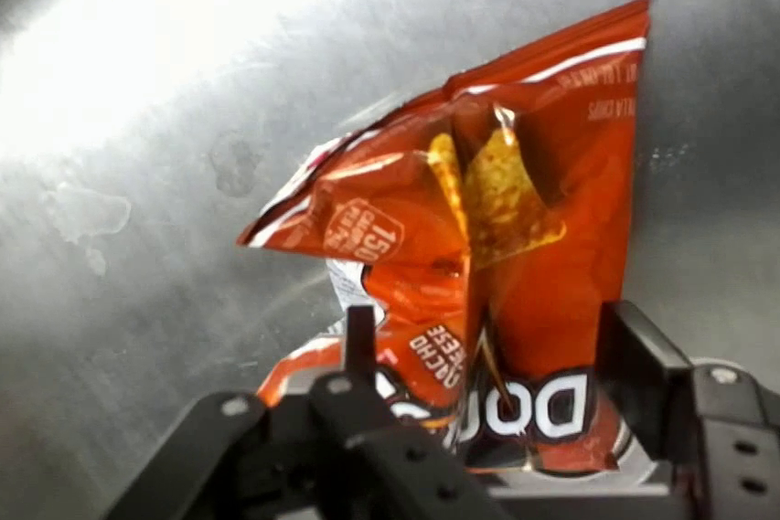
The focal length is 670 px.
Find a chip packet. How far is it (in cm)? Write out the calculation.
Position in the image: (459, 204)
Edge pixels: (250, 226), (627, 238)
Apparent size = √((627 − 250)² + (238 − 226)²) = 377 px
True size ≈ 10.6 cm
Distance from the camera = focal length × true size ÷ apparent size = 670 × 10.6 ÷ 377 = 18.8 cm
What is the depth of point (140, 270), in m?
0.26
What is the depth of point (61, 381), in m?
0.28
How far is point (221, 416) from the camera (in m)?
0.11
